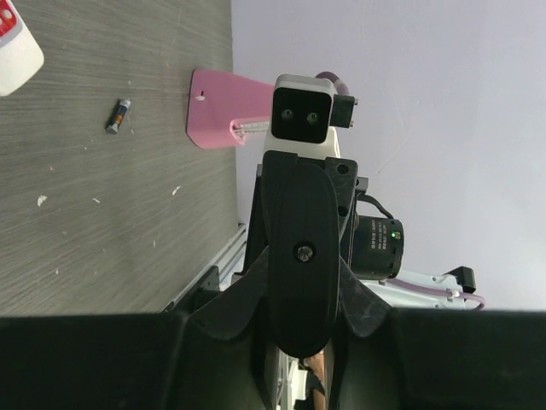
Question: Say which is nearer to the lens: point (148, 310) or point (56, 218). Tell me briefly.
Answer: Point (56, 218) is the nearer one.

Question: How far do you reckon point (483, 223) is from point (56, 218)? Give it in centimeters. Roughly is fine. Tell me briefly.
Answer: Roughly 78 centimetres.

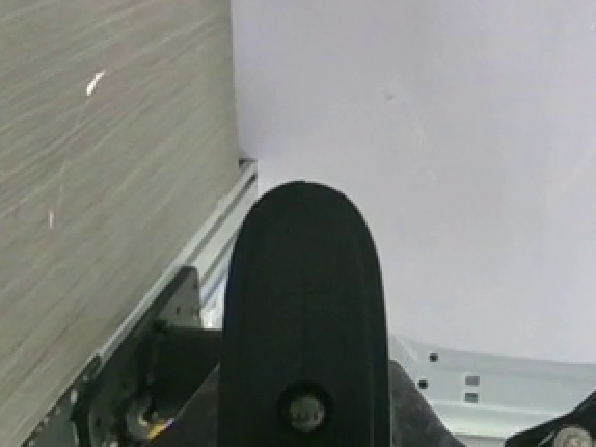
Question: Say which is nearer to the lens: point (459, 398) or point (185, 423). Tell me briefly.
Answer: Point (185, 423) is the nearer one.

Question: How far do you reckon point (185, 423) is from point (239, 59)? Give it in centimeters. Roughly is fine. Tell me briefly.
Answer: Roughly 72 centimetres.

